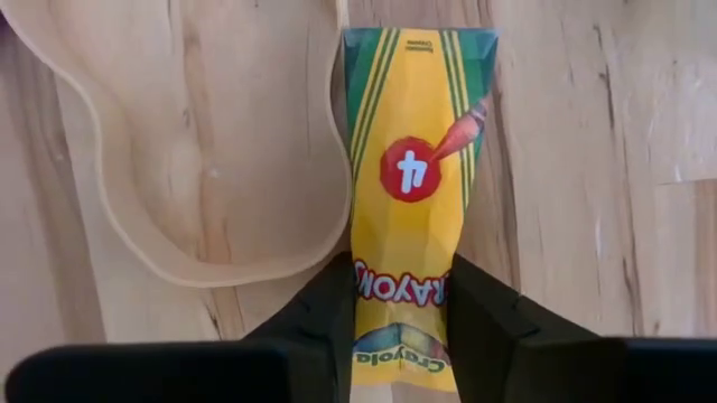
What is the depth value of the spot at pixel <624, 113>? Answer in centimeters. Return JSON.

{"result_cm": 10.7}

What is the depth value of the yellow crayon pack @ <411, 168>? Answer in centimeters. Return JSON.

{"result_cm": 8.0}

What is the depth value of the spot at pixel <332, 286>? Answer in centimeters. Return JSON.

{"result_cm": 7.9}

What is the depth value of the spot at pixel <449, 148>? Answer in centimeters. Return JSON.

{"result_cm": 8.0}

What is the depth value of the spot at pixel <77, 37>? Answer in centimeters. Return JSON.

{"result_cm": 10.5}

What is the depth value of the spot at pixel <332, 73>? Answer in centimeters. Return JSON.

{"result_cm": 10.6}

Need depth of the spot at pixel <203, 156> from the camera. Answer in centimeters. Return JSON.

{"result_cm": 10.9}

